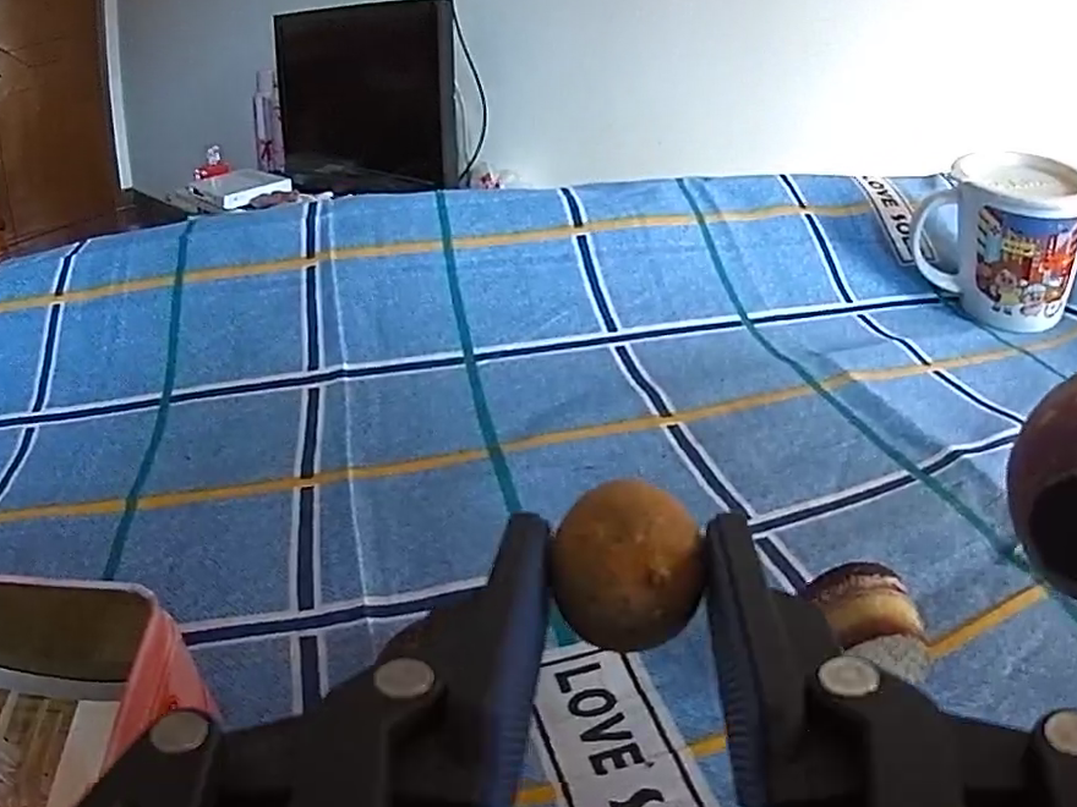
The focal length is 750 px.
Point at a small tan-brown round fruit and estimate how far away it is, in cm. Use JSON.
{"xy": [630, 582], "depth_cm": 10.6}
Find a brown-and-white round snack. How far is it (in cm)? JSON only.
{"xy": [863, 600], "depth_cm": 18.8}
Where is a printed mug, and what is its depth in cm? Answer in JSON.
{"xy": [1016, 240], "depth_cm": 40.0}
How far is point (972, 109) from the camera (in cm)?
105.6
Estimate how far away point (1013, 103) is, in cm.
101.0
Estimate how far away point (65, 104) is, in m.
3.114
